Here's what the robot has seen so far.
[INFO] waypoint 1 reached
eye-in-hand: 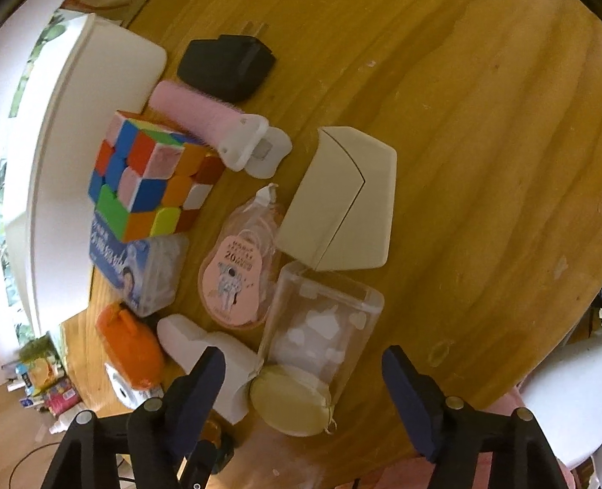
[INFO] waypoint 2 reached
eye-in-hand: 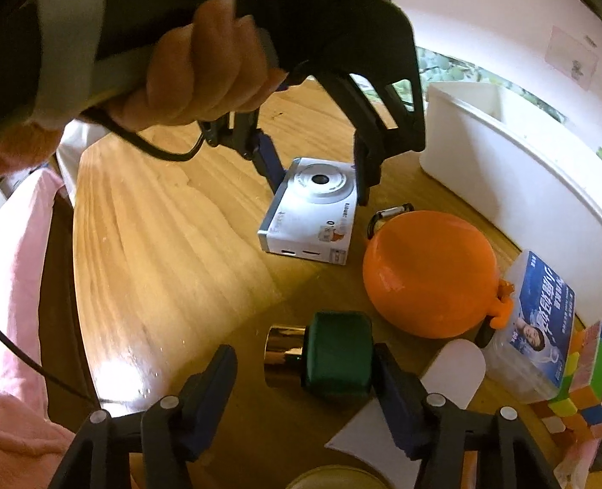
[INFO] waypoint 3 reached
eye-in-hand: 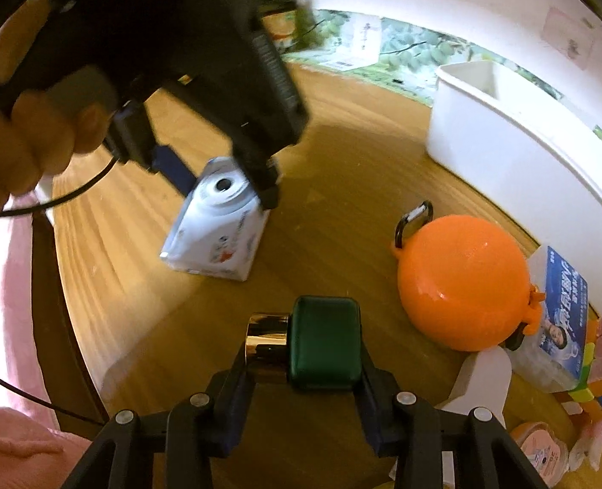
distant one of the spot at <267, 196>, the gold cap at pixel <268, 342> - The spot at <267, 196>
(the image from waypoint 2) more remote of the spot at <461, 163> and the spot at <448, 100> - The spot at <461, 163>
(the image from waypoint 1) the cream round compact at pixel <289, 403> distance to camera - 127 mm
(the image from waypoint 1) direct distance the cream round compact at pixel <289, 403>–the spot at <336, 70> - 178 mm
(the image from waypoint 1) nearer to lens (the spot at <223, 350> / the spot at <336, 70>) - The spot at <336, 70>
